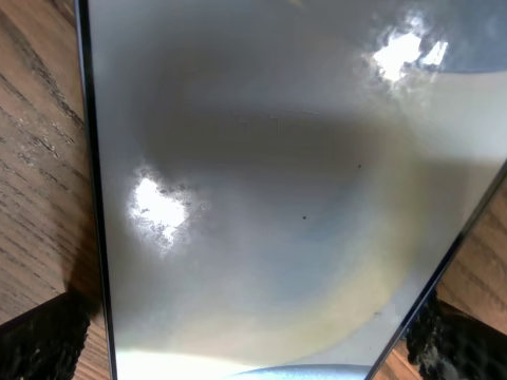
1. How do I get my jaws over to the phone? Need all three directions. [inches]
right 0.5 inches / up 2.1 inches / back 0.3 inches
